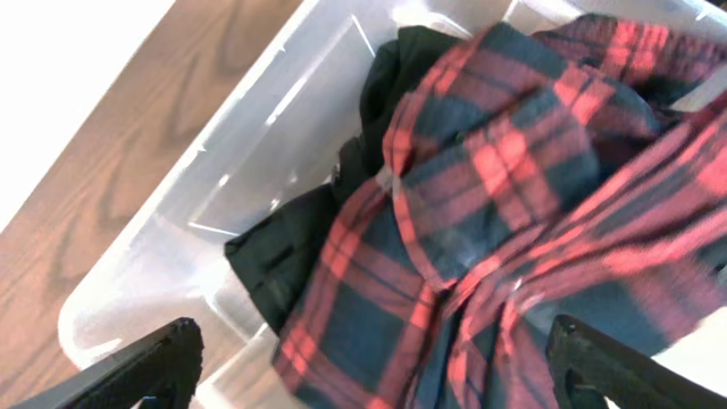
closest to fingertips between the plaid cloth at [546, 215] and the black garment at [270, 255]: the plaid cloth
the container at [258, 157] ahead of fingertips along the tool axis: 186 millimetres
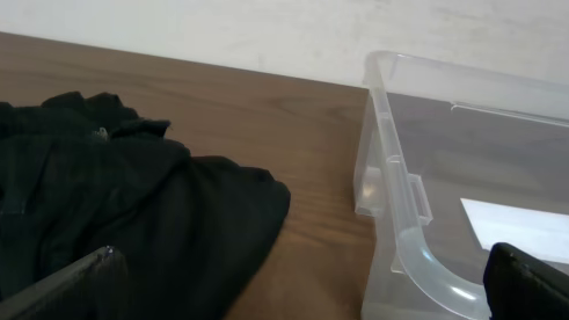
closest to fingertips between the container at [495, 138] and the black cloth at [59, 179]: the black cloth
